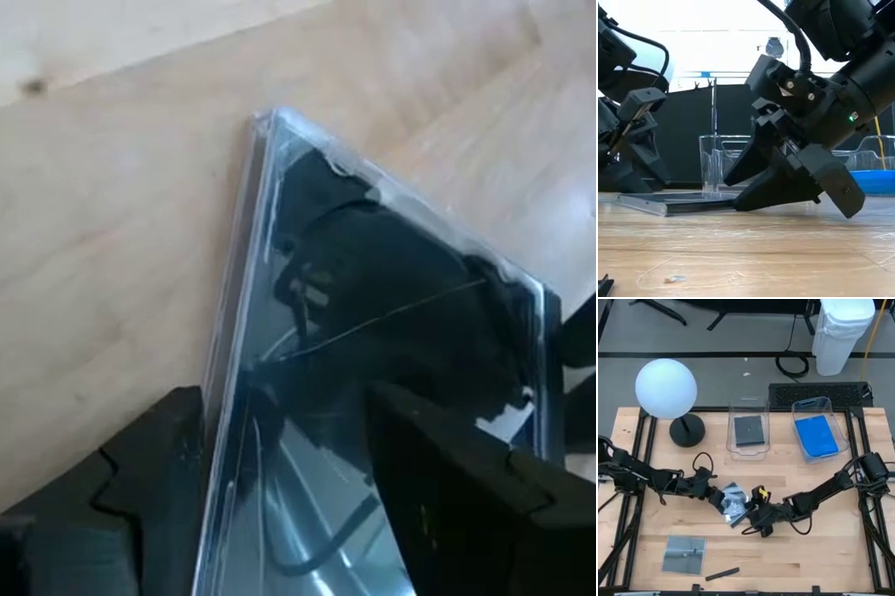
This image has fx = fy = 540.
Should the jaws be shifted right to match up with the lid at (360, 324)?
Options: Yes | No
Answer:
Yes
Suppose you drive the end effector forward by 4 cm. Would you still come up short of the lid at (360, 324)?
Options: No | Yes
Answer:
No
